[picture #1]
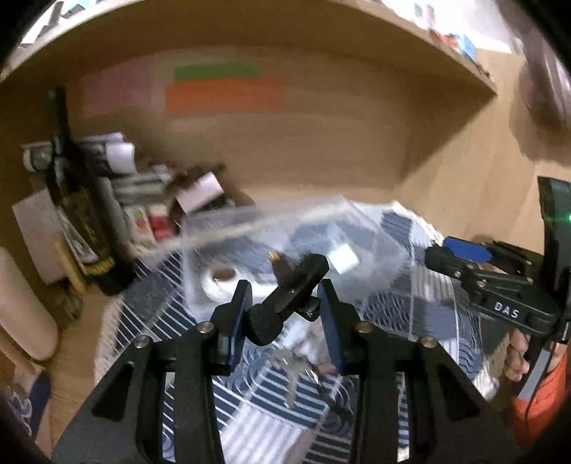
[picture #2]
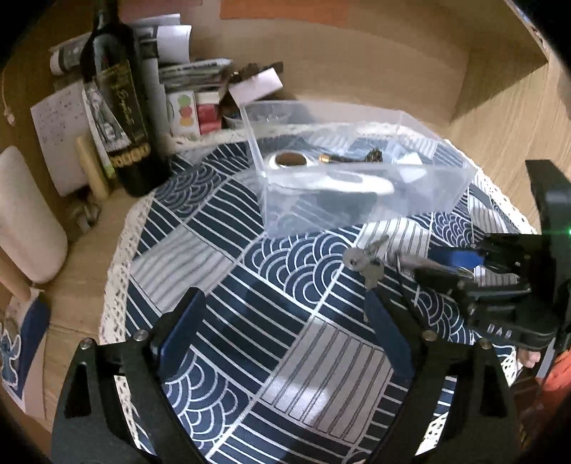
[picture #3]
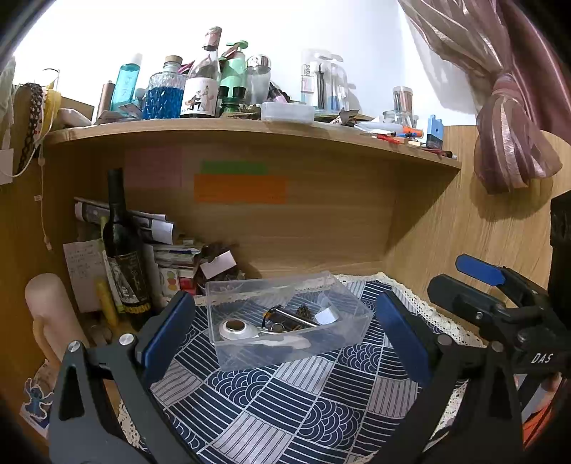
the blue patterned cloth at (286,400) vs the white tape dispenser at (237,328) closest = The blue patterned cloth
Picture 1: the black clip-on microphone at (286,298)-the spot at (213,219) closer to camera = The black clip-on microphone at (286,298)
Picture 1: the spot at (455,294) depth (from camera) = 26.0 centimeters
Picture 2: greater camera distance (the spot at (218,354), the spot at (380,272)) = The spot at (380,272)
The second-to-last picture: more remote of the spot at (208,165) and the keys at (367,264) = The spot at (208,165)
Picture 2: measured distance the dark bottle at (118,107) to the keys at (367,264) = 27.9 centimeters
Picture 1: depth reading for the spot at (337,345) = 7.1 centimeters
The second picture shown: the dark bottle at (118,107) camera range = 13.9 centimeters
